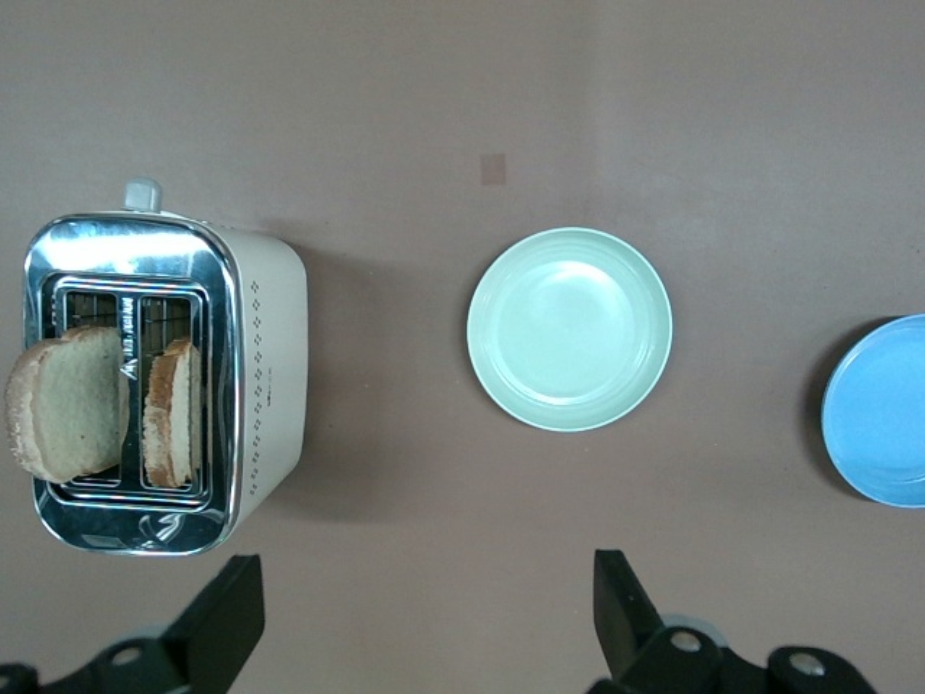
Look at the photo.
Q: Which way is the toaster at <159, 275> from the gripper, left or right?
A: Left
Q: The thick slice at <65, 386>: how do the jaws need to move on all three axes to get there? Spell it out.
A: Ten inches left / one inch up / eight inches forward
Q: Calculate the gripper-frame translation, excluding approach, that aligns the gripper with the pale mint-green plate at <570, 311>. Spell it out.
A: Four inches right / three inches up
